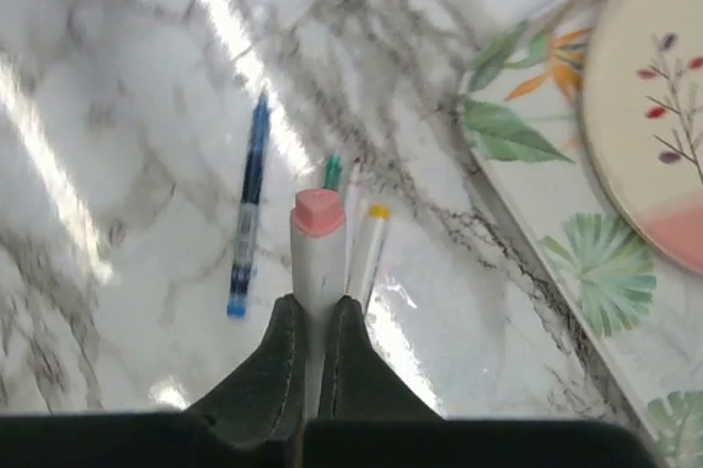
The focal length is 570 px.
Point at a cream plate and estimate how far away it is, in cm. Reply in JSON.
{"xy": [697, 76], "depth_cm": 32.4}
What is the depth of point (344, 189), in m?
0.310
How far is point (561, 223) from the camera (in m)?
0.319
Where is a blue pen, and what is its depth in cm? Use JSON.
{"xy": [246, 236], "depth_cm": 29.7}
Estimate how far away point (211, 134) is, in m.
0.305
